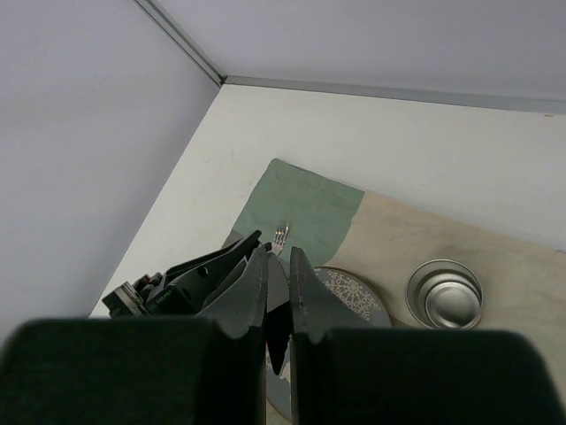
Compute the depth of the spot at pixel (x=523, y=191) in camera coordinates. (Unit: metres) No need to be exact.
Roughly 0.43 metres
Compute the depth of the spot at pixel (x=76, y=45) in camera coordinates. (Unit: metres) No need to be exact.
Roughly 0.68 metres
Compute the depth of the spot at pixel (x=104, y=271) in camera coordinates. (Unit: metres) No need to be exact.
Roughly 0.87 metres
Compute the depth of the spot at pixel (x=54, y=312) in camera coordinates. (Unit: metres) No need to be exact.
Roughly 0.81 metres
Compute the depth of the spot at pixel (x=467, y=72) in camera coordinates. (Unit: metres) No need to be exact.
Roughly 0.50 metres
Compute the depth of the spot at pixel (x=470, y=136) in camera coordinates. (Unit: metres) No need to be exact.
Roughly 0.50 metres
